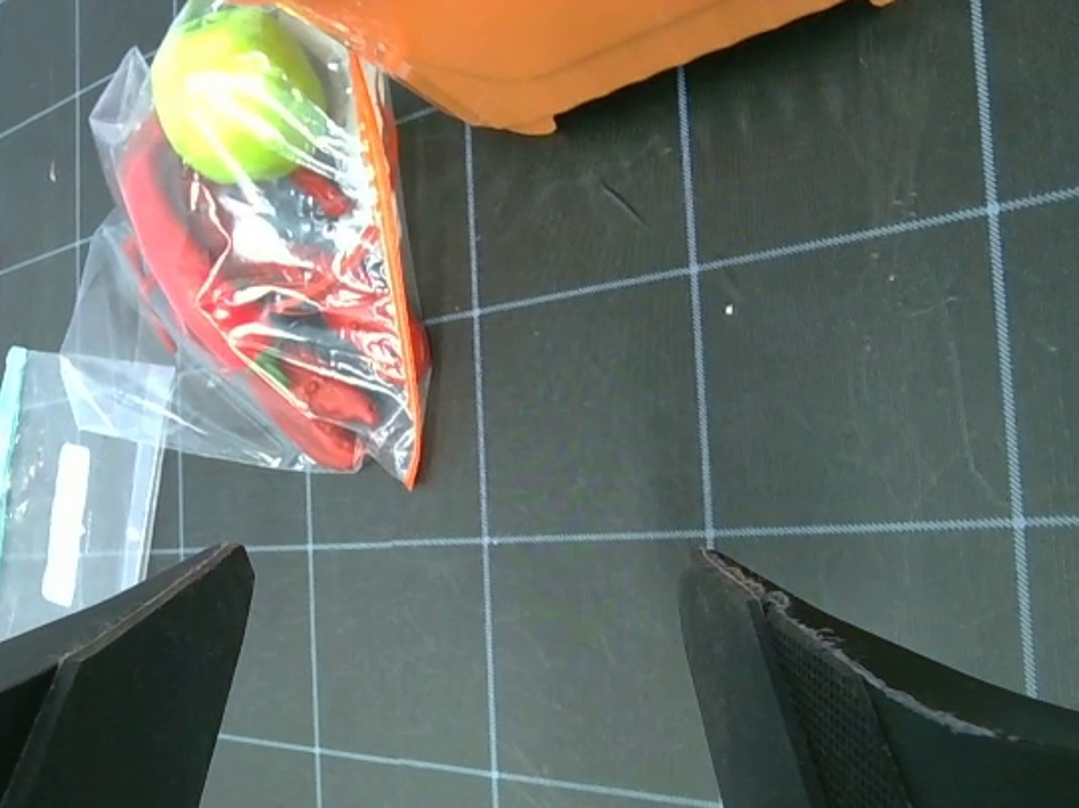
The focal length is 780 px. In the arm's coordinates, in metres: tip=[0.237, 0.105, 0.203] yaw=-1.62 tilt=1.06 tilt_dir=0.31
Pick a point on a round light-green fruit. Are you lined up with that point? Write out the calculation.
Round light-green fruit: at (239, 94)
Going straight down, the gripper lands at: (721, 556)
Error right in the image: about -0.194 m
Error up in the image: about 0.210 m
Image right, in the arm's axes = (cos(yaw), sin(yaw)) = (cos(-1.62), sin(-1.62)) = (-0.049, -0.999)
Image up, in the arm's axes = (-sin(yaw), cos(yaw)) = (0.999, -0.049)
Move = error right * image right + error up * image up = -0.194 * (-0.049, -0.999) + 0.210 * (0.999, -0.049) = (0.219, 0.184) m
New position = tip + move = (0.237, 0.105) + (0.219, 0.184) = (0.456, 0.289) m
Length of the move = sqrt(0.219^2 + 0.184^2) = 0.286 m
Lined up (within 0.02 m)? 0.286 >= 0.02, so no
